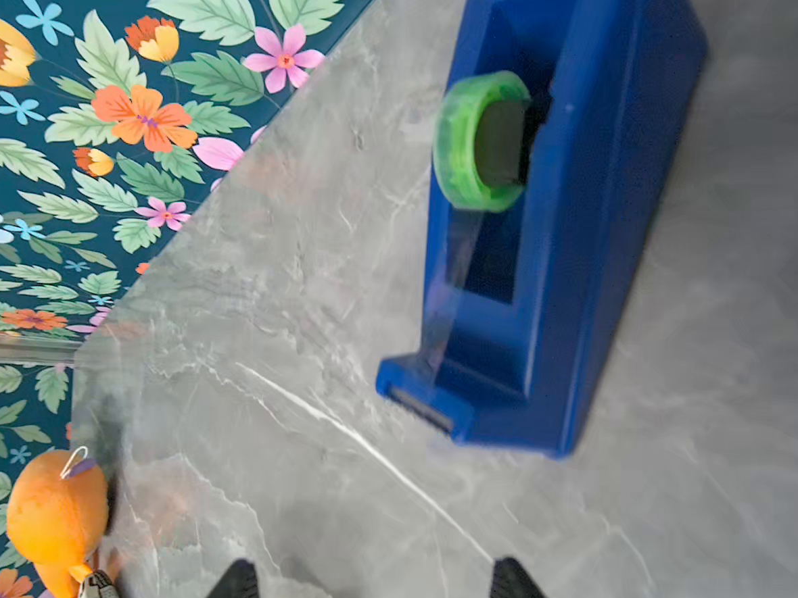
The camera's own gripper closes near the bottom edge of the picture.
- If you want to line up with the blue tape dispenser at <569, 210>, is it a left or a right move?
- Right.
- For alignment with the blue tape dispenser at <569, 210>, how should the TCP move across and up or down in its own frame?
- Right: 0.060 m and up: 0.057 m.
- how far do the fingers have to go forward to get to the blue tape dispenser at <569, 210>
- 0.070 m.
